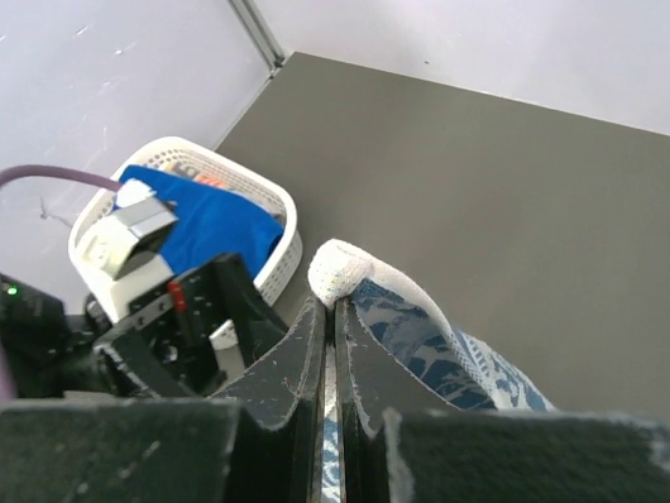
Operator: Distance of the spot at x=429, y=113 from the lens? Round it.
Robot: Approximately 72 cm.
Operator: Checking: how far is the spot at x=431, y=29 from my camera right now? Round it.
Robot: The depth is 66 cm.
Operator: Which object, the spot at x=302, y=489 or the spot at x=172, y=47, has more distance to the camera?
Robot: Farther: the spot at x=172, y=47
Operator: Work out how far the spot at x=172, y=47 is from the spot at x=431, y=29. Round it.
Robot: Just about 42 cm.
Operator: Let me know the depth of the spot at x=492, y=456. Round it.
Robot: That's 3 cm.
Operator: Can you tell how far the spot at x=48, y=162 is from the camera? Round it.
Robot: That's 73 cm.
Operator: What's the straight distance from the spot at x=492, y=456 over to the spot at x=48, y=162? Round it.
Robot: Straight line: 83 cm.
